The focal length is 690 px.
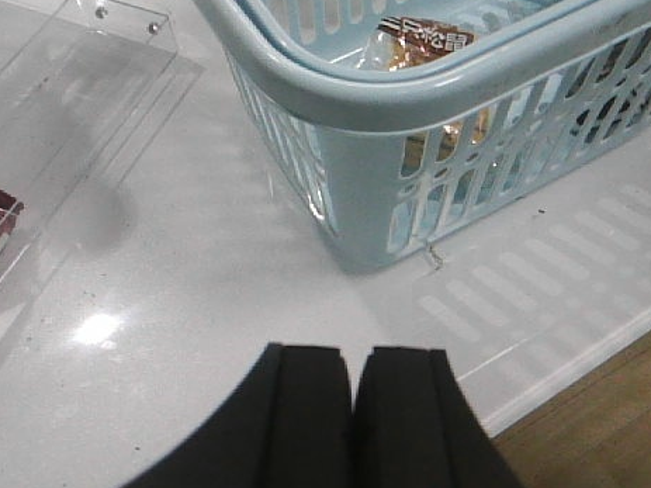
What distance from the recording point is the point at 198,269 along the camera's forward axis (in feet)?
1.378

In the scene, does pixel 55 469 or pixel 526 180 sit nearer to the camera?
pixel 55 469

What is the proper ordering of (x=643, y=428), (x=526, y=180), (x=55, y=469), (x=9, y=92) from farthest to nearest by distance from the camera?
(x=643, y=428) > (x=9, y=92) > (x=526, y=180) > (x=55, y=469)

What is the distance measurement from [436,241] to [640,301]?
12.2 centimetres

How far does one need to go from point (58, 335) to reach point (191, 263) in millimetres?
84

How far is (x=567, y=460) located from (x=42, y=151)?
977 mm

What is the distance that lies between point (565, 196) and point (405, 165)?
15.3cm

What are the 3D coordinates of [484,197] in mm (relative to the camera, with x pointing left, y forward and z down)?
(-92, 396, -27)

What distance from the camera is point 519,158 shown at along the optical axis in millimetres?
376

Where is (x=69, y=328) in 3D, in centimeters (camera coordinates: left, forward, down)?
(14.6, 40.4, 4.8)

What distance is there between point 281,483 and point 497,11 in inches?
19.67

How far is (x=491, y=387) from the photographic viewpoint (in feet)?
1.218

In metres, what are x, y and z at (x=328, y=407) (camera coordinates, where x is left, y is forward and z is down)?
(0.000, 0.096, 0.023)

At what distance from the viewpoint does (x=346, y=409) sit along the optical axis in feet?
0.316

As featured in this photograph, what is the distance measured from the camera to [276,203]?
1.453ft

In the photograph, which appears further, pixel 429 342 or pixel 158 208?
pixel 158 208

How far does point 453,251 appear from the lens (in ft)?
1.365

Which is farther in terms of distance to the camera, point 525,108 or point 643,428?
point 643,428

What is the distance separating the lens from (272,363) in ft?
0.349

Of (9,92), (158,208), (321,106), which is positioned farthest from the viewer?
(9,92)

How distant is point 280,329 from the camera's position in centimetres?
39.6

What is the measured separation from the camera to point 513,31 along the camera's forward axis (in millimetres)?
252

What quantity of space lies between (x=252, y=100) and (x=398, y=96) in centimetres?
19.7
